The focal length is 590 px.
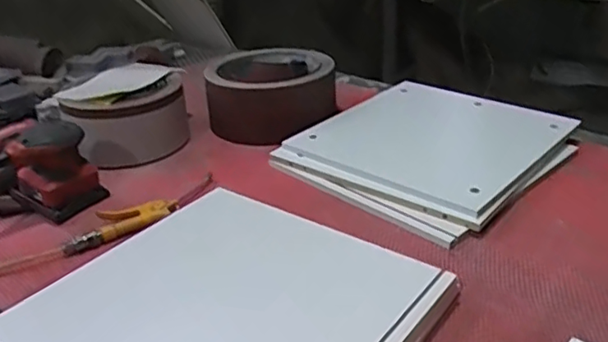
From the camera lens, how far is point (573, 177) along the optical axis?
938 millimetres

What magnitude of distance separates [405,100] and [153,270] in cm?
66.0

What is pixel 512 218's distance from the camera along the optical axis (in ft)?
2.80

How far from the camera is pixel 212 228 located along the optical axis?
0.91 metres

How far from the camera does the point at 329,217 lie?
1138 mm

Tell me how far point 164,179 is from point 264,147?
0.680 feet

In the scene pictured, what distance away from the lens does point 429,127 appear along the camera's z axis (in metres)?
1.33

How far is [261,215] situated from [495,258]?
366 mm

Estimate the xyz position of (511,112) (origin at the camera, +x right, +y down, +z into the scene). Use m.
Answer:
(0.489, -0.138, 1.398)

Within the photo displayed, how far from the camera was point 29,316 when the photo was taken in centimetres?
80.3

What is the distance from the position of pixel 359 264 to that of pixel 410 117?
40.4 cm

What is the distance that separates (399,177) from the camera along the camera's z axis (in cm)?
133.8

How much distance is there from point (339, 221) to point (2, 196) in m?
0.59

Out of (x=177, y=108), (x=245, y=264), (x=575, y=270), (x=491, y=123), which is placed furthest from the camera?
(x=491, y=123)

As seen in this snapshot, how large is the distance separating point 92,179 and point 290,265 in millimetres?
374

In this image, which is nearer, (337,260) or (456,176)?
(337,260)

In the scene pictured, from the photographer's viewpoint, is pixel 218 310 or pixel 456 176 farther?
pixel 456 176

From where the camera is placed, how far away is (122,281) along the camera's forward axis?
0.86 m

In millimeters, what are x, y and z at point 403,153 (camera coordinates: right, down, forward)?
(219, -39, 1314)

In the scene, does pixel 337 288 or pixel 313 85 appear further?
pixel 313 85

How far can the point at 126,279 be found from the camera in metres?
0.86

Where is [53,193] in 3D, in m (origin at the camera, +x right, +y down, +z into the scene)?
(-0.399, 0.036, 0.946)

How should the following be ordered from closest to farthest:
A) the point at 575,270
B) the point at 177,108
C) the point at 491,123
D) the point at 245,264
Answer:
the point at 575,270, the point at 245,264, the point at 177,108, the point at 491,123
